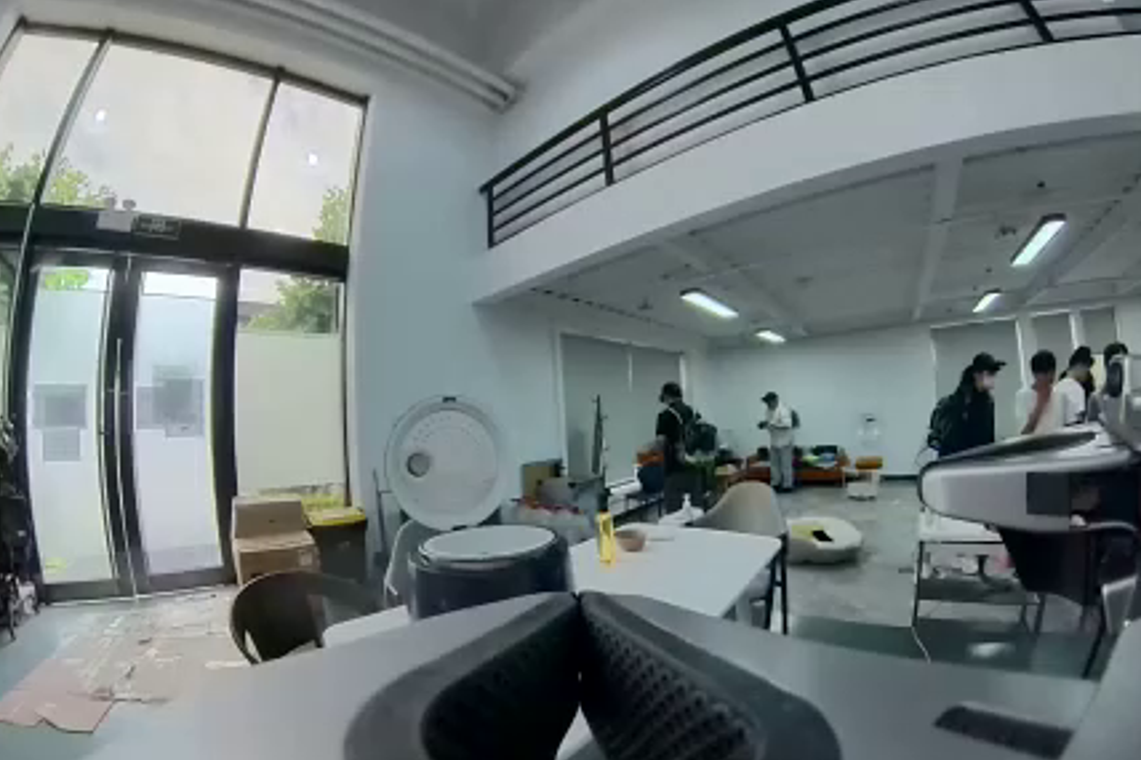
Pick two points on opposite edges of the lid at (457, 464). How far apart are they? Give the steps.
Actual size ~ 29.5 cm
Edges: (385, 464), (502, 464)
Size in pixels = 502 - 385 = 117 px
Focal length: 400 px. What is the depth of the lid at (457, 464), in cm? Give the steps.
Depth = focal length * actual size / size in pixels = 400 * 29.5 / 117 = 100.9 cm
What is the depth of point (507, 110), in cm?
518.9
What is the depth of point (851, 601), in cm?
341.6
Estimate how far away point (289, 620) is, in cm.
138.4
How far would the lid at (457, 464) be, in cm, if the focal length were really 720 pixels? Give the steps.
Depth = focal length * actual size / size in pixels = 720 * 29.5 / 117 = 181.5 cm
